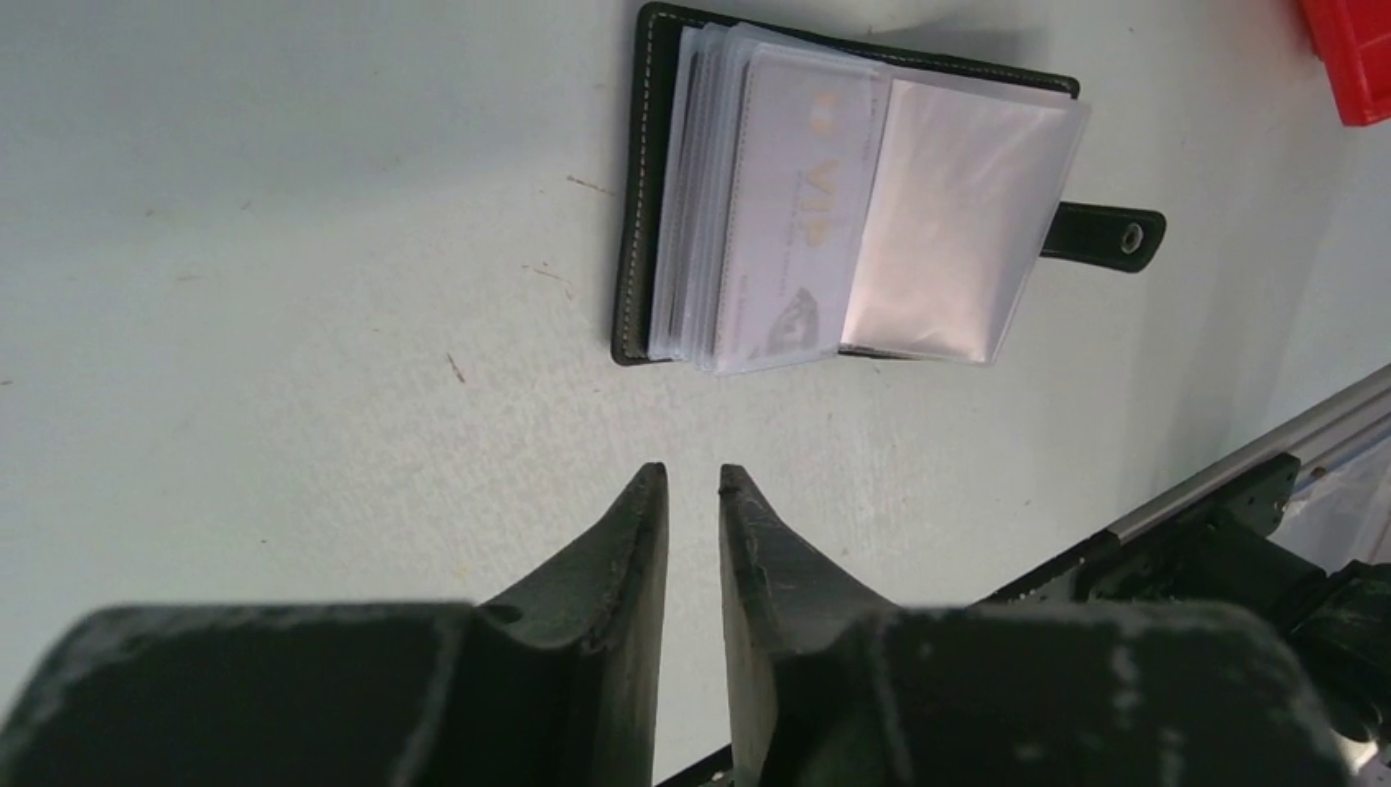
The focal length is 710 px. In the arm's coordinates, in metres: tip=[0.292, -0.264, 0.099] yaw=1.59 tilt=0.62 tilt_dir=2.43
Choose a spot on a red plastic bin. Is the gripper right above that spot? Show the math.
Red plastic bin: pixel (1354, 50)
Where the gripper would land: (570, 345)
Error right in the picture ≈ 0.317 m
Error up in the picture ≈ 0.086 m
Picture right, in the arm's axes = (cos(yaw), sin(yaw)) = (cos(1.59), sin(1.59)) = (-0.019, 1.000)
Picture up, in the arm's axes = (-sin(yaw), cos(yaw)) = (-1.000, -0.019)
Move = error right × picture right + error up × picture up = 0.317 × (-0.019, 1.000) + 0.086 × (-1.000, -0.019) = (-0.092, 0.315) m
Target = tip + move = (0.292, -0.264) + (-0.092, 0.315) = (0.200, 0.051) m
Length of the move = √((-0.092)² + 0.315²) = 0.328 m
Lined up (within 0.02 m)? 0.328 ≥ 0.02, so no
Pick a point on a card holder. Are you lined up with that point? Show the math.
Card holder: pixel (1103, 236)
Where the gripper would land: (570, 345)
Error right in the picture ≈ 0.178 m
Error up in the picture ≈ 0.027 m
Picture right, in the arm's axes = (cos(yaw), sin(yaw)) = (cos(1.59), sin(1.59)) = (-0.019, 1.000)
Picture up, in the arm's axes = (-sin(yaw), cos(yaw)) = (-1.000, -0.019)
Move = error right × picture right + error up × picture up = 0.178 × (-0.019, 1.000) + 0.027 × (-1.000, -0.019) = (-0.030, 0.177) m
Target = tip + move = (0.292, -0.264) + (-0.030, 0.177) = (0.262, -0.087) m
Length of the move = √((-0.030)² + 0.177²) = 0.180 m
Lined up (within 0.02 m)? 0.180 ≥ 0.02, so no
